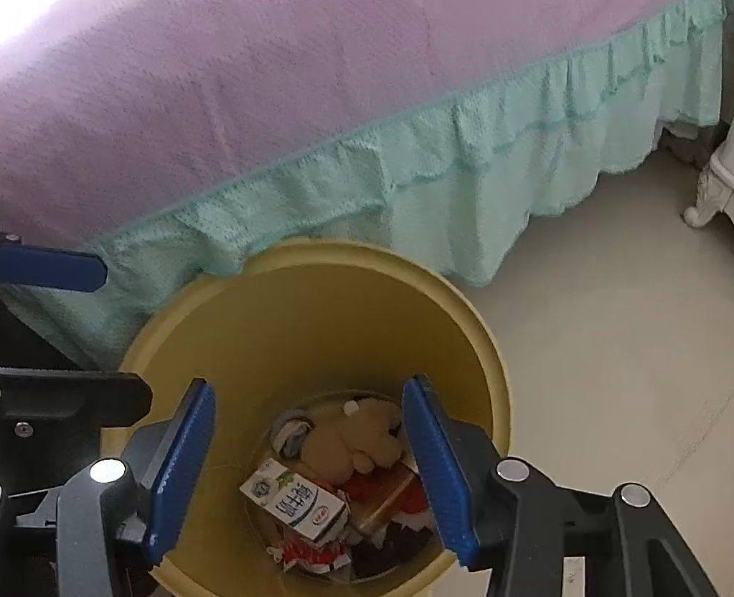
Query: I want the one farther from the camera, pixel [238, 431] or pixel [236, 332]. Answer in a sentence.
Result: Of pixel [238, 431] and pixel [236, 332], the one farther from the camera is pixel [238, 431].
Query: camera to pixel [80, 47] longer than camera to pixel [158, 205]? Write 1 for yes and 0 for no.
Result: 0
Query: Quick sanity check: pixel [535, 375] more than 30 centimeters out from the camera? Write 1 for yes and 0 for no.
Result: 1
